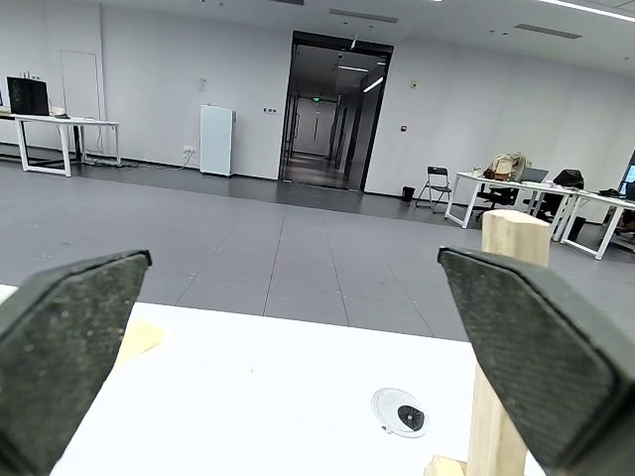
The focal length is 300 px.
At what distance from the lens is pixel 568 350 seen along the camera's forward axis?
61 mm

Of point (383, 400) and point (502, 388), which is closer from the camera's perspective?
point (502, 388)

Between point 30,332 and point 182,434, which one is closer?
point 30,332

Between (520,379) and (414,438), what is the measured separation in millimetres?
281

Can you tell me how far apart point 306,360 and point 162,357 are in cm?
16.8

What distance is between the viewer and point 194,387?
0.319m

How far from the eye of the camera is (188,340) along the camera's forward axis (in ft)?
1.250

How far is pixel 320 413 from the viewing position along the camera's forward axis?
31.1 cm

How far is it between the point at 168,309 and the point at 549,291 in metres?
0.455

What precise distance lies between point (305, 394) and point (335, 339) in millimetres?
105

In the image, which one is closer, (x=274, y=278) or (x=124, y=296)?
(x=124, y=296)

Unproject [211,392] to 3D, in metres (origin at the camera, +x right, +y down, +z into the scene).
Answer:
(-0.106, 0.151, 0.316)

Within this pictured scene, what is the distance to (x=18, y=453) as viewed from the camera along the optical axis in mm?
60

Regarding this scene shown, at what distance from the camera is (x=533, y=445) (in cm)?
7.1

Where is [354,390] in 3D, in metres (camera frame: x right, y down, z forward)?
(0.048, 0.162, 0.344)

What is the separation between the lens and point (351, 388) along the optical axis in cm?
34.6

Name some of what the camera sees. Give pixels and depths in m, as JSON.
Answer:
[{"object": "small round cap", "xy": [399, 411], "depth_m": 0.325}]

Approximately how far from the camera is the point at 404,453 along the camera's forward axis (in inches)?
11.12
